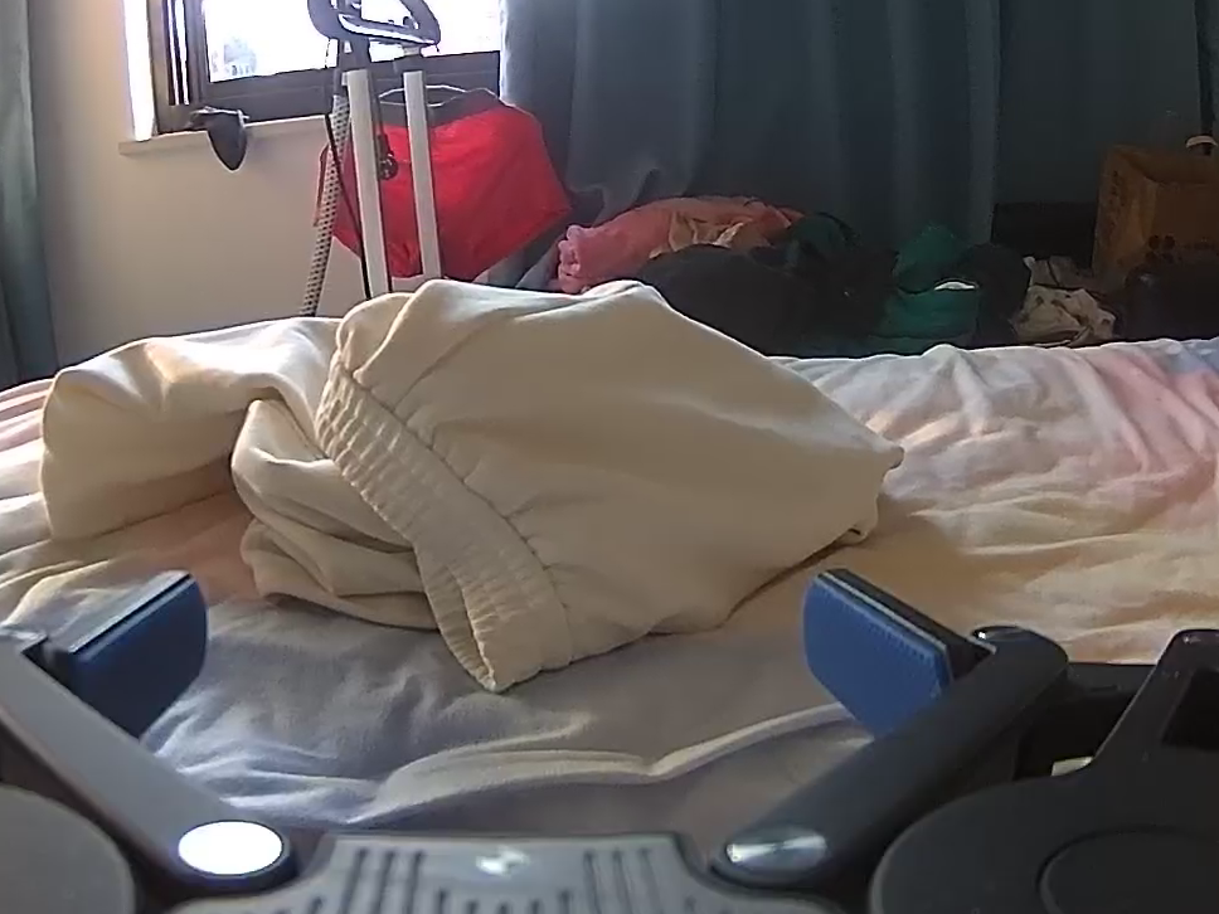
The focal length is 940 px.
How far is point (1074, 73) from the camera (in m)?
1.562
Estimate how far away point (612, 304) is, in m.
0.489
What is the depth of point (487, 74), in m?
1.743
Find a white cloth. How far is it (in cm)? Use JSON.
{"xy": [537, 477], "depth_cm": 42.4}
